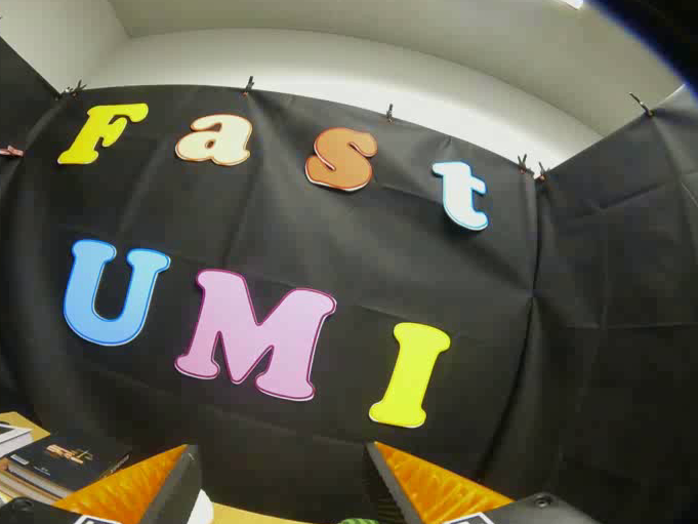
Input: Tell me the distance from the camera to pixel (69, 284).
Options: 49.7 cm | 70.3 cm | 35.1 cm
Output: 70.3 cm
Input: Pixel (247, 124) is less than 50 cm from camera, true?
Options: Yes | No
Output: No
Input: please estimate depth for pixel (473, 149)
Options: 224.2 cm | 112.1 cm | 448.1 cm
Output: 112.1 cm
Input: Tell me how far into the scene pixel (138, 77) sits, measured from the camera.
Options: 103.6 cm | 64.3 cm
Output: 103.6 cm
Input: Who's farther from the camera here, pixel (157, 121) or pixel (27, 240)?
Options: pixel (157, 121) | pixel (27, 240)
Output: pixel (157, 121)
Input: What is the depth value of pixel (215, 143)?
Options: 93.2 cm | 52.7 cm
Output: 93.2 cm
